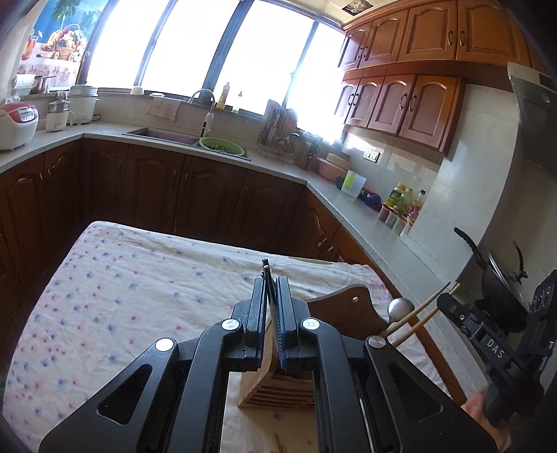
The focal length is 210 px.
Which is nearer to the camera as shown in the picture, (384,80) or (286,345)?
(286,345)

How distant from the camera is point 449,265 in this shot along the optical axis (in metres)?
0.606

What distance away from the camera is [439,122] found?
0.649 metres

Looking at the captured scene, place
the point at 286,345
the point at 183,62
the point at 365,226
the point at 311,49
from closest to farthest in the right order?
1. the point at 286,345
2. the point at 365,226
3. the point at 183,62
4. the point at 311,49

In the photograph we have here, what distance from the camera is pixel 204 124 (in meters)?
1.361

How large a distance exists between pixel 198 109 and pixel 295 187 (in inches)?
37.43

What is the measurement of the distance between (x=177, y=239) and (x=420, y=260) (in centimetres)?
89.5

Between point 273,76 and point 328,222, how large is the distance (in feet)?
4.636

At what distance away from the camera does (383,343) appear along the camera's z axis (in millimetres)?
62

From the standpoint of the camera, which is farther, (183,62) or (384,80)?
(183,62)

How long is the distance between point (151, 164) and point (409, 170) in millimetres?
1546

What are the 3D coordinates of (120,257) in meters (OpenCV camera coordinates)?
(-0.279, 0.054, 0.336)

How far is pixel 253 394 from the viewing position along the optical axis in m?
0.171

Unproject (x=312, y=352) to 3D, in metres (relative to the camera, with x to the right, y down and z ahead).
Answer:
(0.016, 0.044, 0.066)

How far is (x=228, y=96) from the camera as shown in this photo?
1465 millimetres

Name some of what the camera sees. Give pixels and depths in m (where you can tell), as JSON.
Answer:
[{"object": "green colander", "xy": [221, 145], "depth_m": 1.299}, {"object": "wok", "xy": [494, 279]}, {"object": "cloth-covered table", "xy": [132, 289], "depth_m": 0.292}, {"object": "wooden utensil holder", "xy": [275, 390], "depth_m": 0.162}, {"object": "dish rack", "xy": [279, 132], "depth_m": 1.412}, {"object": "thin dark chopstick", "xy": [266, 275]}]

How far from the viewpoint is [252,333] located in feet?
0.242

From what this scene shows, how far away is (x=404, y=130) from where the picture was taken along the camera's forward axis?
2.835 feet
